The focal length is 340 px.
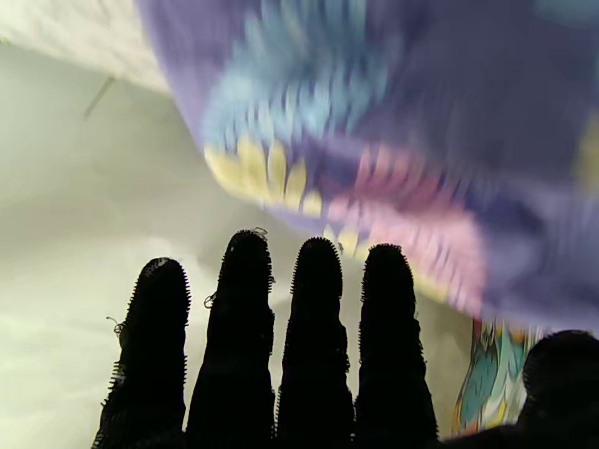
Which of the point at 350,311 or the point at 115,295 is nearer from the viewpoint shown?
the point at 115,295

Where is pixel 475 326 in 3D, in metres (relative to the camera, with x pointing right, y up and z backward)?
(0.543, -0.315, -1.041)

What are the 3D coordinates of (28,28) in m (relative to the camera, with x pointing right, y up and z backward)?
(-0.291, 0.211, -0.365)

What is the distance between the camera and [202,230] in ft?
2.189

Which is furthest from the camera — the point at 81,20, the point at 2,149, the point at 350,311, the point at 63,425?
the point at 350,311

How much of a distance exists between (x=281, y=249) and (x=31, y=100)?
52.6cm

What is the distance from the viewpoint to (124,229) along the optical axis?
1.927 ft

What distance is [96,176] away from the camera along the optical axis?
0.565m

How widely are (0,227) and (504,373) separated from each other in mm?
1363

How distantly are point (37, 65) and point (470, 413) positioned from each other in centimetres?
136.5

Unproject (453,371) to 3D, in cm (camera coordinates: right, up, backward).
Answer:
(46.9, -44.8, -102.5)

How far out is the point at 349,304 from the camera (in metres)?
0.925

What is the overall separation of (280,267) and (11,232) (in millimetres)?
498

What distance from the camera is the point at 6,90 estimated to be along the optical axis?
49.5 centimetres

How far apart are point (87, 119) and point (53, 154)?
0.076m

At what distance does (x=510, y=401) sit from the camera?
113.2 centimetres

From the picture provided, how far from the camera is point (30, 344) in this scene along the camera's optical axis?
0.555 metres

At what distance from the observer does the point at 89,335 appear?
603mm

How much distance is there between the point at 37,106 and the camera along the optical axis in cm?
51.7

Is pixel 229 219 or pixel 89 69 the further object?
pixel 229 219

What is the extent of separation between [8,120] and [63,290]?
27.1 cm

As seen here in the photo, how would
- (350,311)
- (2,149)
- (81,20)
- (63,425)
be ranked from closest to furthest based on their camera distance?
(81,20), (2,149), (63,425), (350,311)

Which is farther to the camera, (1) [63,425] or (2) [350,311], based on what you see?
(2) [350,311]
